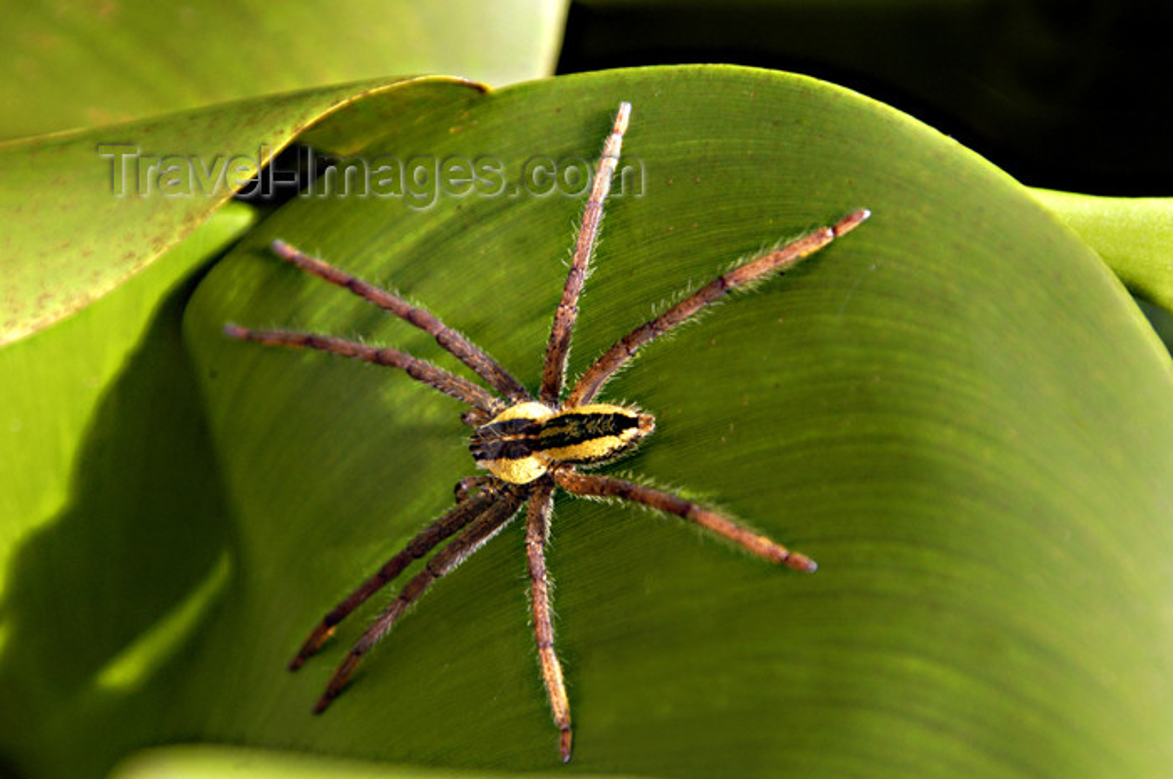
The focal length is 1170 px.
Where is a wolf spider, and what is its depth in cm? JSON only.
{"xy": [532, 434], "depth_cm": 9.5}
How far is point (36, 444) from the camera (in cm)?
9.3
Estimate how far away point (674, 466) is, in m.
0.079
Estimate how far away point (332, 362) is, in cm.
9.0
